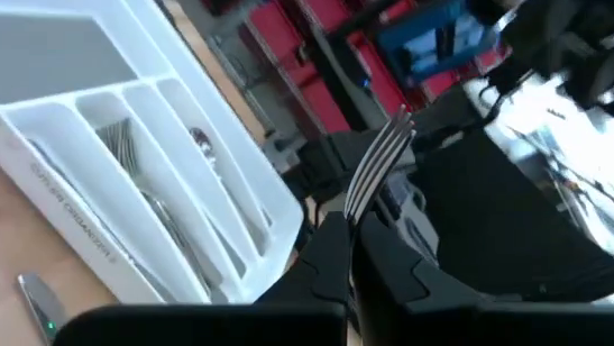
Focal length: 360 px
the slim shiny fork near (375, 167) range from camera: 0.10m
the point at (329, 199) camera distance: 0.59m
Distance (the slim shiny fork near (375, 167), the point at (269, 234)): 0.42m
